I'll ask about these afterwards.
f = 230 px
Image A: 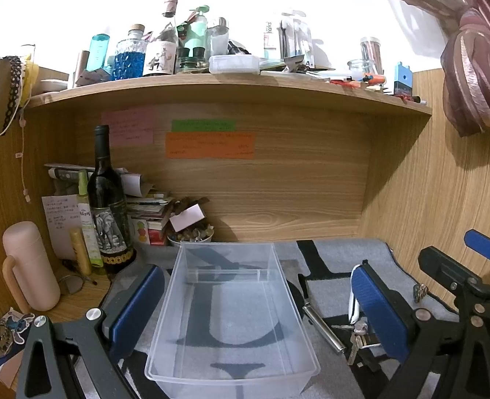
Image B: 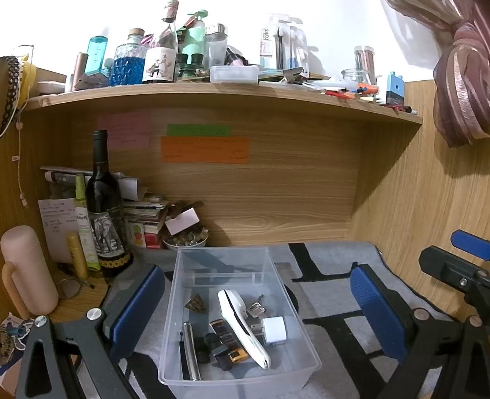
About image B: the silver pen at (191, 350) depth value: 24.4 centimeters
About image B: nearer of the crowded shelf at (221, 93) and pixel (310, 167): The crowded shelf at (221, 93)
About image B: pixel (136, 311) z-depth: 7.6 centimeters
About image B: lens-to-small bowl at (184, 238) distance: 47.0 centimeters
